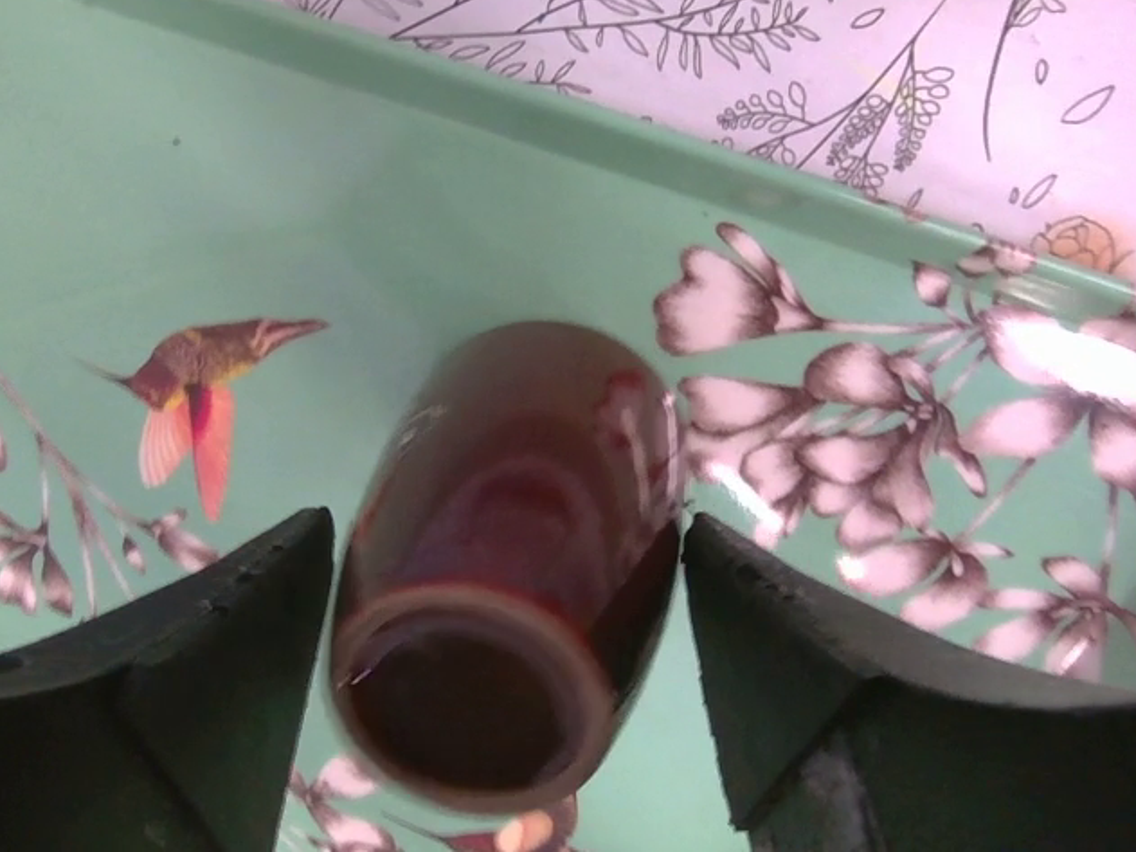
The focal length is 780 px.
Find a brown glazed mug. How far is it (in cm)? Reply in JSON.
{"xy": [513, 544], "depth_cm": 11.3}
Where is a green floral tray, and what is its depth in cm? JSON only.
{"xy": [110, 186], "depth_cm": 18.0}
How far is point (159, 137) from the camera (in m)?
0.174
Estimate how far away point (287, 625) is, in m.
0.121
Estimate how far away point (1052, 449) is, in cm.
16.8
